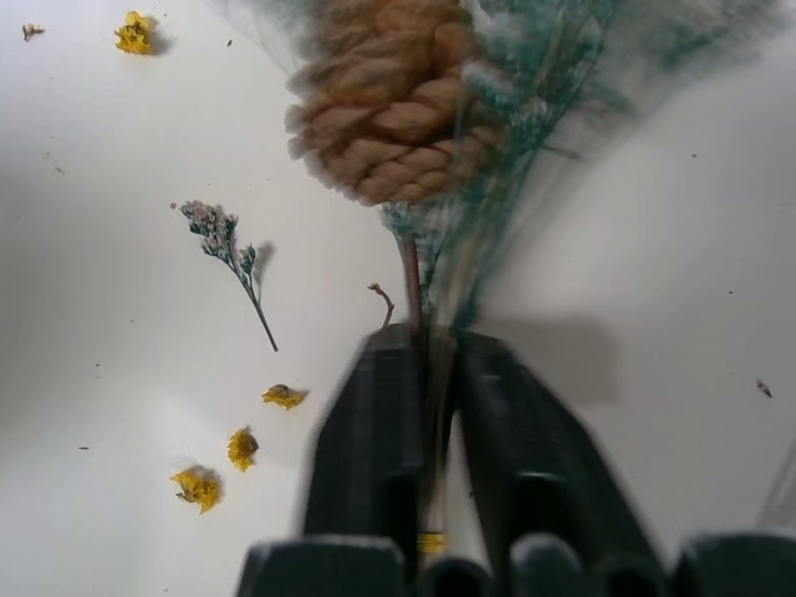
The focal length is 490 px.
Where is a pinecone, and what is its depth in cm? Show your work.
Pixel: (382, 92)
Opposite edges: (302, 101), (473, 101)
Size in pixels = 473 − 302 = 171 px
Real size ≈ 3.1 cm
Distance = focal length × real size ÷ size in pixels = 490 × 3.1 ÷ 171 = 8.9 cm
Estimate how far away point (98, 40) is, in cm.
12.5
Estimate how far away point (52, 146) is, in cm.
12.3
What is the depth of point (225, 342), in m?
0.117
